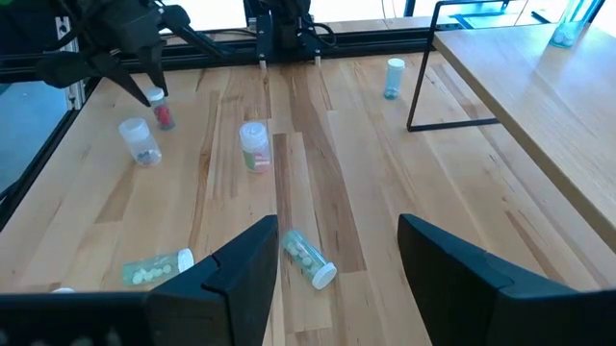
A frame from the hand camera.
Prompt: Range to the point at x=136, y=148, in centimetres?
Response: 39.5 centimetres.

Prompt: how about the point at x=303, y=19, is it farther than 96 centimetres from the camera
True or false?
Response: False.

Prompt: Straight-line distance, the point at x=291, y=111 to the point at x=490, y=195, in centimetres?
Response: 30.8 centimetres.

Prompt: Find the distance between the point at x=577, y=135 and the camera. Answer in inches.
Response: 9.3 inches.

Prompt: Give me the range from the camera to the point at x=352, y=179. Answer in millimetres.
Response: 403 millimetres.

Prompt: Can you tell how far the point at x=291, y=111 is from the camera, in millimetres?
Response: 502 millimetres.

